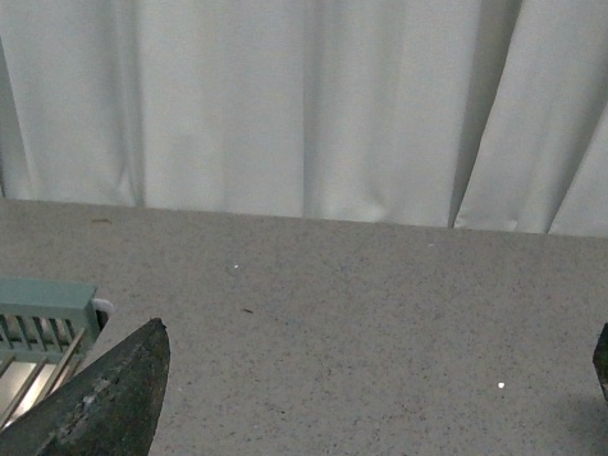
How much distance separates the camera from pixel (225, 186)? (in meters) 0.65 meters
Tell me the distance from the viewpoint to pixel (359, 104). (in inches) 23 inches
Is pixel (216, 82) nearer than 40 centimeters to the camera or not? no
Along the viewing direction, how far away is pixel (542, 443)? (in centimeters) 39 centimeters
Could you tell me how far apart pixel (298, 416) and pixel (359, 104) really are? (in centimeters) 35 centimeters
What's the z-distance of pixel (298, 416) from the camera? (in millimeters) 404 millimeters
